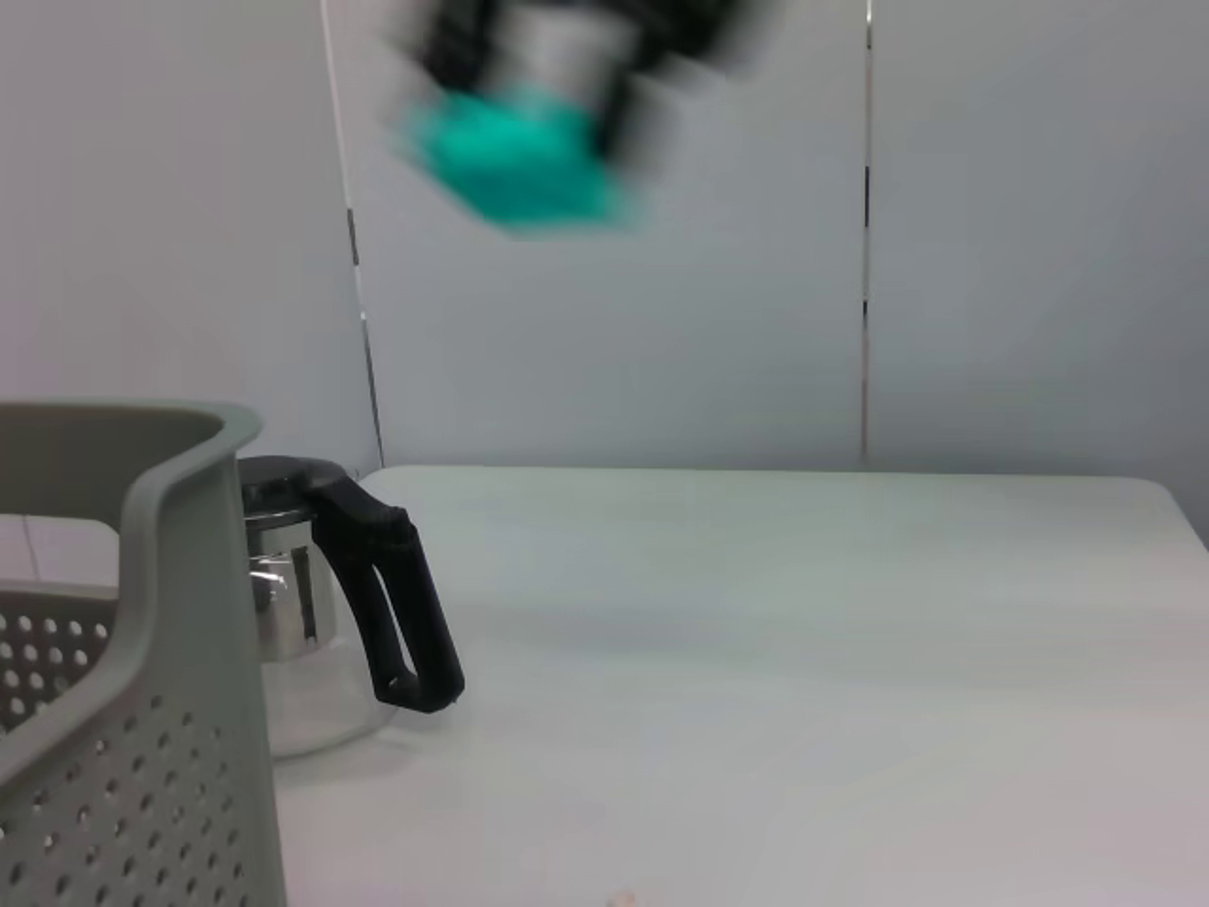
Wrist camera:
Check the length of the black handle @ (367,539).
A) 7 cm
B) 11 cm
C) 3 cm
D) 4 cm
B)
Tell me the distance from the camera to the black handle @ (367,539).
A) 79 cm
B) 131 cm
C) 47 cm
C)
